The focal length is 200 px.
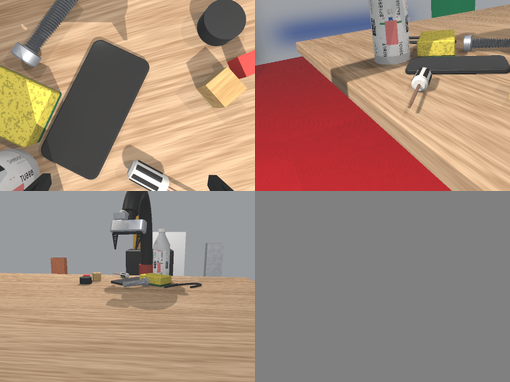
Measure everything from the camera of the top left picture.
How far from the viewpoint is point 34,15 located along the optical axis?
25.1 centimetres

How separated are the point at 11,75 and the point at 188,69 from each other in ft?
0.668

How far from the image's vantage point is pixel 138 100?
24.1 cm

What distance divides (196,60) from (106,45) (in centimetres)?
11.3

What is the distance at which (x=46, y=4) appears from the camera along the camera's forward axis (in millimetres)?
251

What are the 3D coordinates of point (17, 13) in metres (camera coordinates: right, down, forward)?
(-0.141, -0.106, 0.251)

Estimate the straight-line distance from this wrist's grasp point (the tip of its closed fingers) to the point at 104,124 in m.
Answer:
0.124

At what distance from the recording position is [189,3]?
247 mm

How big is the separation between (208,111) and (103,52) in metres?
0.146

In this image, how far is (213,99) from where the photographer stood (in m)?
0.217

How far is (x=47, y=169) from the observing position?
237mm

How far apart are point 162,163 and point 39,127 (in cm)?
14.8

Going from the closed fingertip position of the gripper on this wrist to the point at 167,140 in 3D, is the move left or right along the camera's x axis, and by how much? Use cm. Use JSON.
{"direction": "right", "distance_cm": 4.7}

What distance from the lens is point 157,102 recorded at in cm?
24.0

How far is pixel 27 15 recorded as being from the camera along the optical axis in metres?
0.251

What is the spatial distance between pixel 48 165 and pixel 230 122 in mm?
226

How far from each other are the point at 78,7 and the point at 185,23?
0.448 feet

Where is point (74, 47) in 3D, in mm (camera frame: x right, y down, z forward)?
(-67, -60, 247)

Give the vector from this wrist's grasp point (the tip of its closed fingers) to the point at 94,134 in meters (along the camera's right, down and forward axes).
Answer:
(-0.040, -0.002, 0.120)

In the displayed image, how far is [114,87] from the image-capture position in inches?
9.21

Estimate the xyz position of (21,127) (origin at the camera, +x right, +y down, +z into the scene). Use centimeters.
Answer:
(-11.2, 3.4, 20.7)
